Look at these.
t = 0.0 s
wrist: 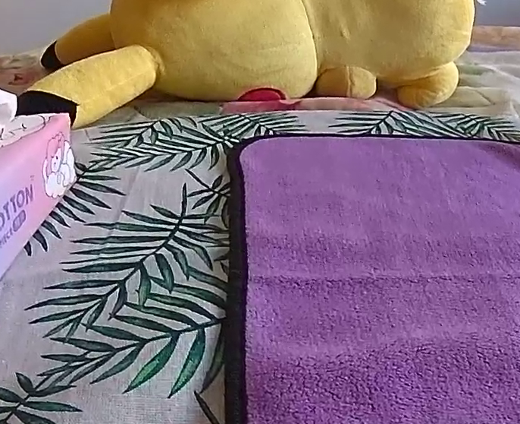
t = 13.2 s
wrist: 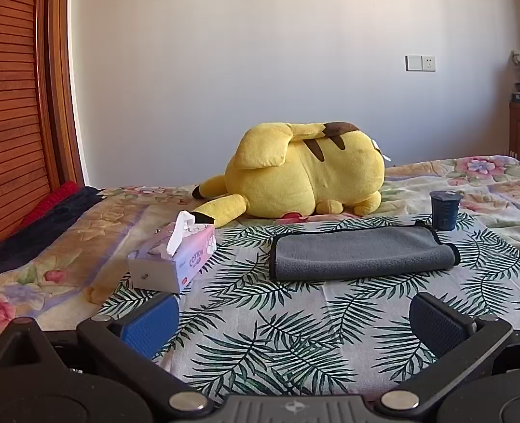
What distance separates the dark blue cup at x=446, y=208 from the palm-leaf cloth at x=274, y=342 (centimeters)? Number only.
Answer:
42.5
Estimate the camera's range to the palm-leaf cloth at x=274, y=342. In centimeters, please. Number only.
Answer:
37.9
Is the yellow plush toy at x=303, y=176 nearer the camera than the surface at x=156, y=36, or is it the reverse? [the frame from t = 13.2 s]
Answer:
yellow plush toy at x=303, y=176
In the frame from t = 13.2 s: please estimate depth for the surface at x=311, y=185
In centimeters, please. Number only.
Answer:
81.2
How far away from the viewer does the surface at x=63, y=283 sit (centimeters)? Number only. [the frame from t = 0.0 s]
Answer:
27.2
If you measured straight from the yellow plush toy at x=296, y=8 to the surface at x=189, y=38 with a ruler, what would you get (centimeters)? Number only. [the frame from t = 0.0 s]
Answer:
10.7
